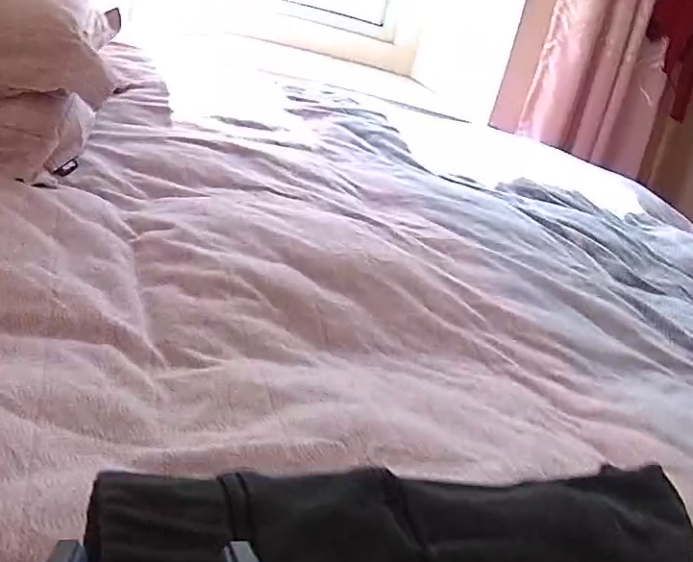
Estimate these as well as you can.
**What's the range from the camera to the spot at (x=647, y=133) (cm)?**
About 213.4 centimetres.

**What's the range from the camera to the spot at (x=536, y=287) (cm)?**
About 77.0 centimetres.

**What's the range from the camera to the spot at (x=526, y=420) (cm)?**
About 51.0 centimetres.

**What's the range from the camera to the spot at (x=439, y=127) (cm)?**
About 136.9 centimetres.

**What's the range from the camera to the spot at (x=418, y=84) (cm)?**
About 262.0 centimetres.

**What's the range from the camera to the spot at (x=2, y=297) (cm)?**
About 43.9 centimetres.

